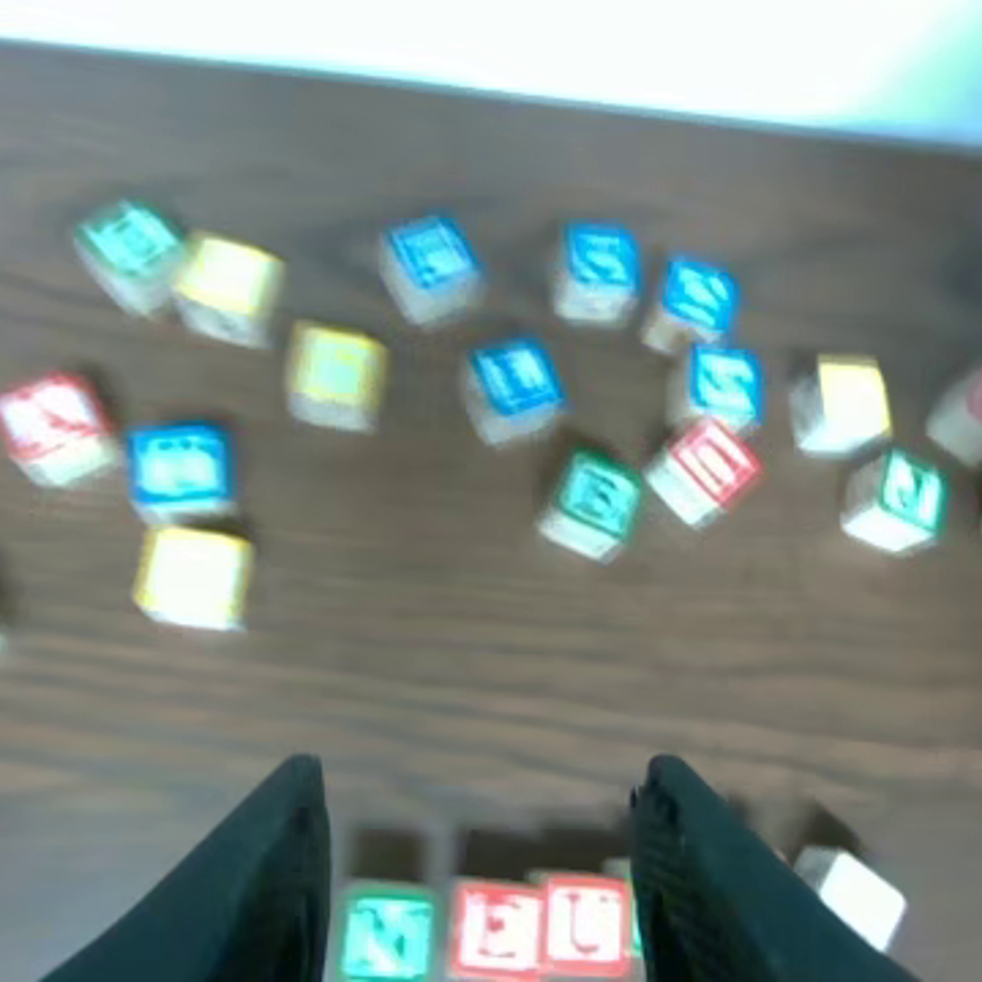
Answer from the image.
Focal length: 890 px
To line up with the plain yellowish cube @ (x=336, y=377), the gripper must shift left.
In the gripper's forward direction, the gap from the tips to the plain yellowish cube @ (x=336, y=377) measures 10.7 inches.
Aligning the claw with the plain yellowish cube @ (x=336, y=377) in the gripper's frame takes 2.2 inches to the left and 1.8 inches down.
